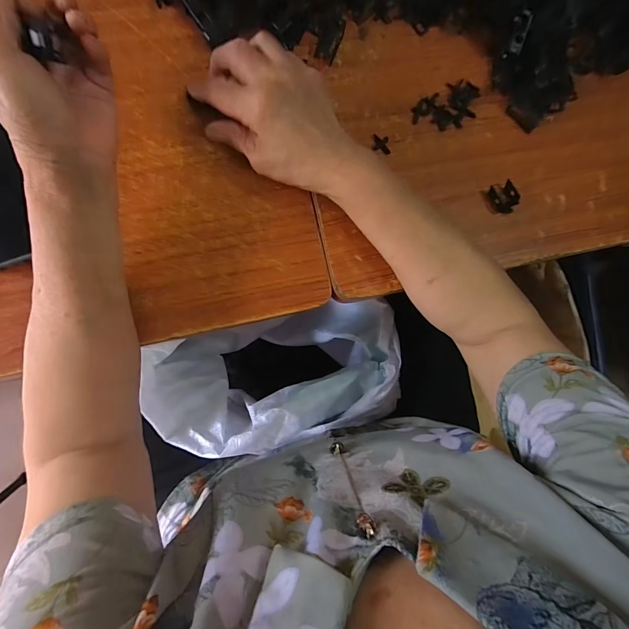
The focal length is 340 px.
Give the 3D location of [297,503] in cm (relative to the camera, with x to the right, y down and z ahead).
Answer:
(-1.3, 13.8, 25.1)

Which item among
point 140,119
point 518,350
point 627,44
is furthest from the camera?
point 627,44

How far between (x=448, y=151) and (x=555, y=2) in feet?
0.611

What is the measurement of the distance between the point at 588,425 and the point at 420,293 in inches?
6.05

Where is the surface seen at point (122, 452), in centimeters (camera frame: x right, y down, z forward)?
(-15.0, 10.7, 26.8)

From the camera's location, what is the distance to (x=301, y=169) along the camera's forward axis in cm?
28.9

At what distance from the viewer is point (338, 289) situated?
334 millimetres

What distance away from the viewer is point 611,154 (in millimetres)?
390

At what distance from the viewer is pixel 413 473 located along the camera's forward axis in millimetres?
255

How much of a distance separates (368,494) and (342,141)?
0.904 ft

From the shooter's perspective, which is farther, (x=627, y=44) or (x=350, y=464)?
(x=627, y=44)

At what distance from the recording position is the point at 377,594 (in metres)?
0.172

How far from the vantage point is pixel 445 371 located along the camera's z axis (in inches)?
18.88

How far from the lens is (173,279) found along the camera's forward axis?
0.316m

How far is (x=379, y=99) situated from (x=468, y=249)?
0.183 meters

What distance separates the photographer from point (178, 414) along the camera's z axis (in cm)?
41.5

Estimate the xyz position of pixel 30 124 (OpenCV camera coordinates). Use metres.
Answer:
(-0.185, -0.124, 0.224)

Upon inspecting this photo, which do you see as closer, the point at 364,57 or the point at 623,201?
the point at 364,57

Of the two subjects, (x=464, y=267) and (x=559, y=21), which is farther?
(x=559, y=21)

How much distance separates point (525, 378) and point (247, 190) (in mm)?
290

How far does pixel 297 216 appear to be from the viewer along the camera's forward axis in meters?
0.334

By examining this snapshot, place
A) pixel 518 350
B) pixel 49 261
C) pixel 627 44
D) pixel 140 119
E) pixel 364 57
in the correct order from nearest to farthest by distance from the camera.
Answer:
pixel 49 261
pixel 518 350
pixel 140 119
pixel 364 57
pixel 627 44

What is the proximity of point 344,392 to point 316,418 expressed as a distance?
1.76 inches
